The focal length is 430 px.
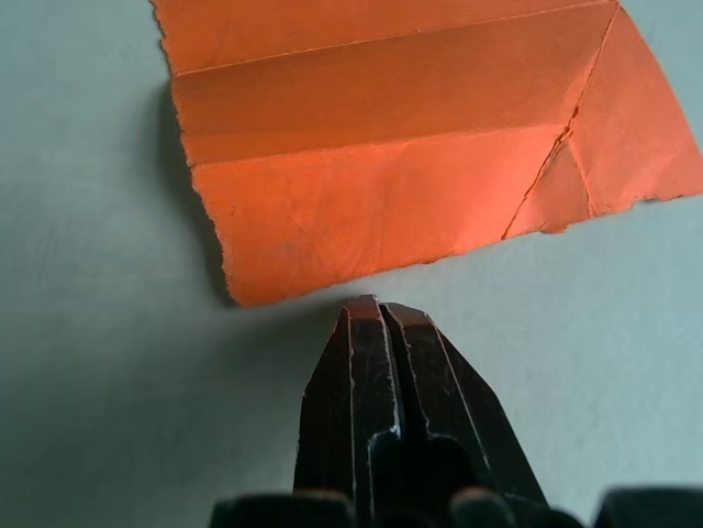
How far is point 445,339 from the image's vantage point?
76 millimetres

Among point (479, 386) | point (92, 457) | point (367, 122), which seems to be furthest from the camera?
point (367, 122)

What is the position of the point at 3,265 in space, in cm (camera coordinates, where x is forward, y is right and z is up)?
(9.4, -7.7, -0.1)

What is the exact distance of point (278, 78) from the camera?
112 millimetres

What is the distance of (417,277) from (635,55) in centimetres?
10.4

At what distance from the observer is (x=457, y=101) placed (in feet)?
0.377

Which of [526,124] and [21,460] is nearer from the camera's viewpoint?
[21,460]

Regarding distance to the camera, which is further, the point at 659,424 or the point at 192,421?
the point at 659,424

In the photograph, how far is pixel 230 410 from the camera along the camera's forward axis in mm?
93

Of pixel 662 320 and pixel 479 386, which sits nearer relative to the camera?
pixel 479 386

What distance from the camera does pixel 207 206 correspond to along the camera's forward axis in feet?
0.318

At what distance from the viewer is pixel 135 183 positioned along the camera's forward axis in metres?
0.102

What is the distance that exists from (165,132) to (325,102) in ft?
0.134

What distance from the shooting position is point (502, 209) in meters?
0.114

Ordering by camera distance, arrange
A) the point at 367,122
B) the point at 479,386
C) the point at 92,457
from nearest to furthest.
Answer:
the point at 479,386, the point at 92,457, the point at 367,122

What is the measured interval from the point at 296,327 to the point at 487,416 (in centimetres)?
5.1

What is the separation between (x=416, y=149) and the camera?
0.351ft

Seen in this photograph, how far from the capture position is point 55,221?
9.8 cm

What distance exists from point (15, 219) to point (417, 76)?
0.346ft

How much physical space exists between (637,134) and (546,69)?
0.033 metres

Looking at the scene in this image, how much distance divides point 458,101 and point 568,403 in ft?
0.275

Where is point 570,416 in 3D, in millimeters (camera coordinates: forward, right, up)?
(108, 56, -39)

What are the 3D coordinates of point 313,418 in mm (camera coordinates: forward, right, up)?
(62, -6, -23)
